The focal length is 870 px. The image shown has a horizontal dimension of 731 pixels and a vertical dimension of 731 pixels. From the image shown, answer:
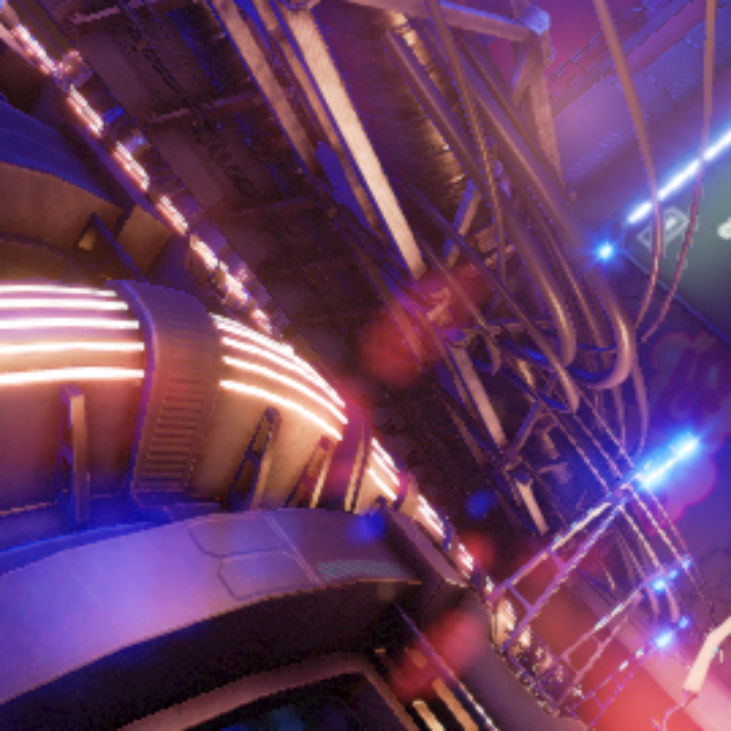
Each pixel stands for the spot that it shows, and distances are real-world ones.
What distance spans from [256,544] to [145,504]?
956 mm

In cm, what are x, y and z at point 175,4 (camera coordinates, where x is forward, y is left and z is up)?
(1043, 200, 377)

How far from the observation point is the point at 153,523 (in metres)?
5.41

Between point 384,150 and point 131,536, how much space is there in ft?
19.2

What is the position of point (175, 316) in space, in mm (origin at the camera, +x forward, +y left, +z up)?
(5764, 1185, 253)

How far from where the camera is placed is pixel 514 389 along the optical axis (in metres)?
13.8

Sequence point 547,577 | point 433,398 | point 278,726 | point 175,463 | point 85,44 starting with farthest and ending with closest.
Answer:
point 547,577 > point 433,398 > point 85,44 > point 175,463 > point 278,726

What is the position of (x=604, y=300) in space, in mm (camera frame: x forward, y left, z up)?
(8134, -2239, 546)

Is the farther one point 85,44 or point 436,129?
point 85,44

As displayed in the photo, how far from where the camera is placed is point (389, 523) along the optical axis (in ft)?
20.4

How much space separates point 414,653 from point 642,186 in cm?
2874

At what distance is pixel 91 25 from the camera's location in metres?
10.7

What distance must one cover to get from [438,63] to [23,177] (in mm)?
3597

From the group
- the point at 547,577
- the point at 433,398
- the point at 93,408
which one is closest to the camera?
the point at 93,408

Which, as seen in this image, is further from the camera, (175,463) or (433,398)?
(433,398)

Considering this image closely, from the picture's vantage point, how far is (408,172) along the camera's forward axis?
9618 millimetres

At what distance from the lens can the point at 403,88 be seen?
8.57 metres

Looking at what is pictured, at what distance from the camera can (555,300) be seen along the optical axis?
893cm

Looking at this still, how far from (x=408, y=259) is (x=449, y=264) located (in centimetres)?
45

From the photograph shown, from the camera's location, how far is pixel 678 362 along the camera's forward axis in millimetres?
26010

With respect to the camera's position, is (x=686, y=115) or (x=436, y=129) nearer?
(x=436, y=129)

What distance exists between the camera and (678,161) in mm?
31839

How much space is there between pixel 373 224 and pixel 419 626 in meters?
5.56
